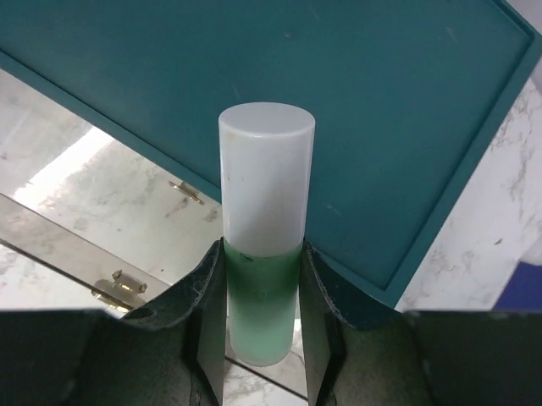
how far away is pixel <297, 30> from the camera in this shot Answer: Pixel <297, 30> appears at a camera distance of 21 cm.
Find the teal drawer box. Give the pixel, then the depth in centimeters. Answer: <356, 101>, 22 cm
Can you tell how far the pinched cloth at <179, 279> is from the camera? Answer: I don't see the pinched cloth anywhere in the frame.
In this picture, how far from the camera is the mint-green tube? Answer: From where the picture was taken, the mint-green tube is about 13 cm away.
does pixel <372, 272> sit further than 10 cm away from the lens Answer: Yes
